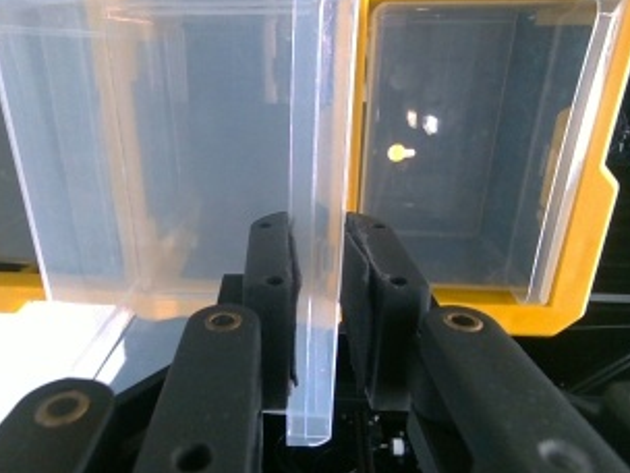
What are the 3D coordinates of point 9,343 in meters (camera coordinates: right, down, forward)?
(-0.197, 0.069, 0.274)

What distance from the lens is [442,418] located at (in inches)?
2.76

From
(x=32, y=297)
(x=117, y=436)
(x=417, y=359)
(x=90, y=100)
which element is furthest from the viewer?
(x=32, y=297)

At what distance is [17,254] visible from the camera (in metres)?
0.211

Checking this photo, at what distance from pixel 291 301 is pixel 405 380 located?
0.025 meters

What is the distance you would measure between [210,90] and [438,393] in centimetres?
13.8

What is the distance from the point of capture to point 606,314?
1799 millimetres

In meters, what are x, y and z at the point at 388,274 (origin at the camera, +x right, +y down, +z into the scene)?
(0.013, 0.007, 0.083)

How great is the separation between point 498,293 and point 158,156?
0.161 meters

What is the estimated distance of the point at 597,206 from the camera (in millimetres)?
185

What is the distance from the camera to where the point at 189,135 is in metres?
0.172

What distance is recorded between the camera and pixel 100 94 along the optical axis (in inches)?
6.22

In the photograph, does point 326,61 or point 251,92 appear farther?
point 251,92

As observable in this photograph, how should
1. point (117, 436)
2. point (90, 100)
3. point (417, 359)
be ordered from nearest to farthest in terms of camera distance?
point (117, 436)
point (417, 359)
point (90, 100)

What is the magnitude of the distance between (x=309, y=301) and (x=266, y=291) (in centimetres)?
2.1

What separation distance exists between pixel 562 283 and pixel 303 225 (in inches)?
5.88

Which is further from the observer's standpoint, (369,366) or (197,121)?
(197,121)

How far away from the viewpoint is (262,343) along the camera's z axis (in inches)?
3.13

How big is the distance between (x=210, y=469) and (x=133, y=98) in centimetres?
15.2

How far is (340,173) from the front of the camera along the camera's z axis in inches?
3.57

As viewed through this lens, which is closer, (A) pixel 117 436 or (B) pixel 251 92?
(A) pixel 117 436

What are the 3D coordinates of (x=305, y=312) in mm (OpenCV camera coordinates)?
(-2, 16, 97)

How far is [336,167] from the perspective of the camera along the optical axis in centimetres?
9.0
